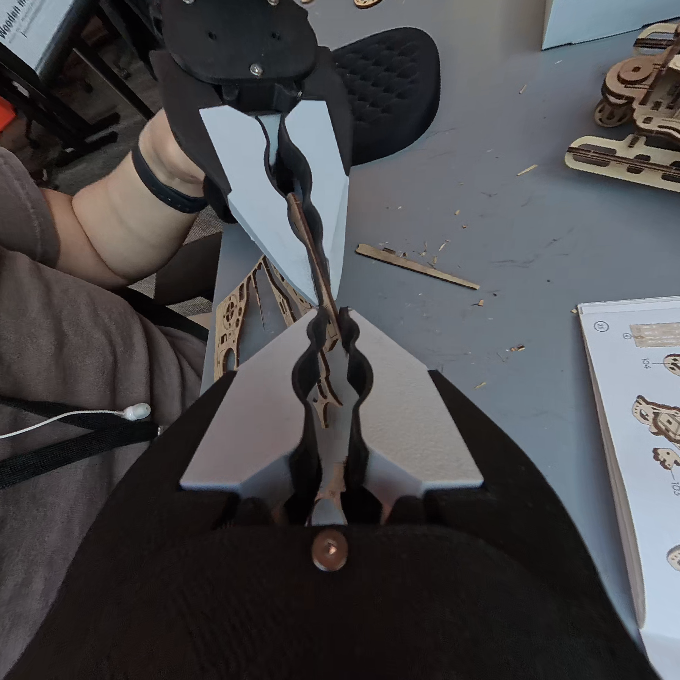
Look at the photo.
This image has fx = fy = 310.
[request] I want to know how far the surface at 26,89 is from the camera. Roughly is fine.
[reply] 189 centimetres
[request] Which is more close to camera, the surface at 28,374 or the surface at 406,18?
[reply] The surface at 28,374
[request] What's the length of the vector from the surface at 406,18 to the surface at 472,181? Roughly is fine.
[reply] 21 centimetres
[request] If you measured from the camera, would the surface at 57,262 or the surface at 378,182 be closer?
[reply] The surface at 378,182
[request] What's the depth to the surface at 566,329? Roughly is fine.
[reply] 18 centimetres
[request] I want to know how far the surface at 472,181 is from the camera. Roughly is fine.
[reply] 22 centimetres
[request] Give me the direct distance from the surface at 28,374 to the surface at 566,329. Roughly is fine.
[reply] 34 centimetres
